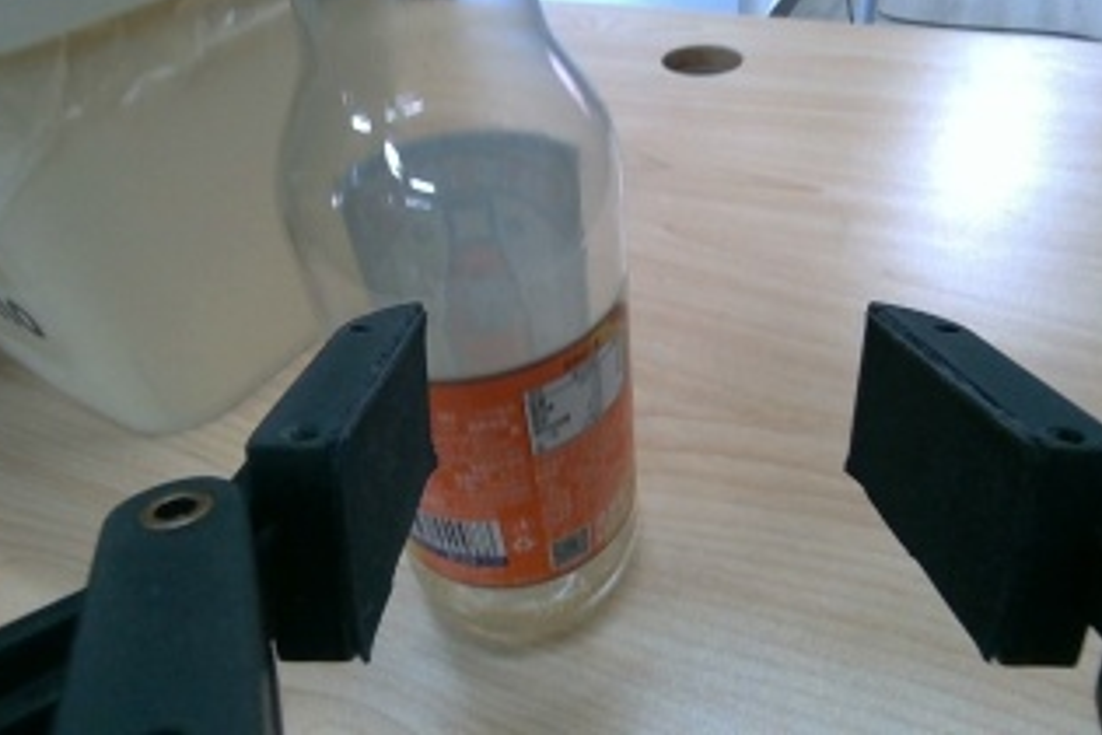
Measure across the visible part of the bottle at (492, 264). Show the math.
Physical size ≈ 5.5 cm
Edges: (309, 274), (624, 258)
Size in the image = √((624 - 309)² + (274 - 258)²) = 315 px
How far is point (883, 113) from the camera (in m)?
0.397
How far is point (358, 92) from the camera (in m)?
0.115
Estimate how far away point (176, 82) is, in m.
0.207
